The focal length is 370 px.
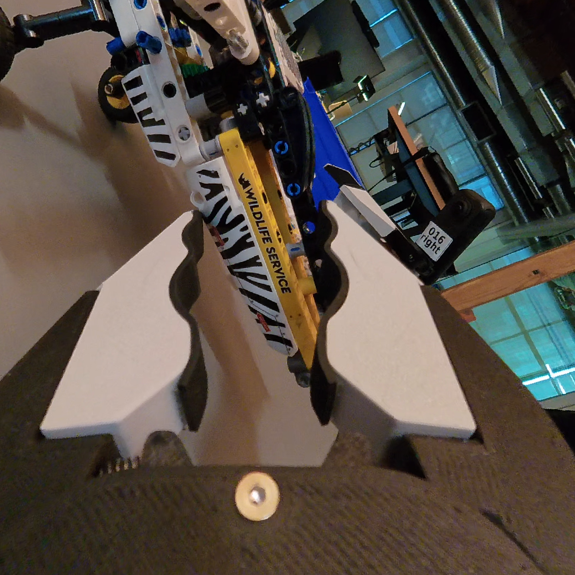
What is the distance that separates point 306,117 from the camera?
0.392 ft

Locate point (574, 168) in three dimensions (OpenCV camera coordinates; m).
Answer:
(3.118, -1.334, 4.138)

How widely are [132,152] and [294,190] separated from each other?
130 millimetres

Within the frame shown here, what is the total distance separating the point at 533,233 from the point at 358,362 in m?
5.739

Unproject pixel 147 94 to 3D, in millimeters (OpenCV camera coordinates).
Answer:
(-47, -64, 112)

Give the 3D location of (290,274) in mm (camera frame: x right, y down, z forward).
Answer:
(0, -6, 133)

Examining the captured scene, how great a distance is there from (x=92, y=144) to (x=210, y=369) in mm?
130

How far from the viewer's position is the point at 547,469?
64 millimetres

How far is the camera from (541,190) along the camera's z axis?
16.656ft

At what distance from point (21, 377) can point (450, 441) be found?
3.09 inches

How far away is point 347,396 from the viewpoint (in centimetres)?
7.3

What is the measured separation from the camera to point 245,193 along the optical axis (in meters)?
0.122

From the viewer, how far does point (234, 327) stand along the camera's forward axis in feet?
0.775

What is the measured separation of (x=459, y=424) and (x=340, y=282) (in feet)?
0.138

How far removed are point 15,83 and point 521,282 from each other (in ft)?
10.420

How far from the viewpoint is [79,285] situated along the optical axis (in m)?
0.136

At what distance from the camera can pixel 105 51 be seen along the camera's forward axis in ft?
0.711

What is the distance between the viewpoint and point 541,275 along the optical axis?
2725 millimetres
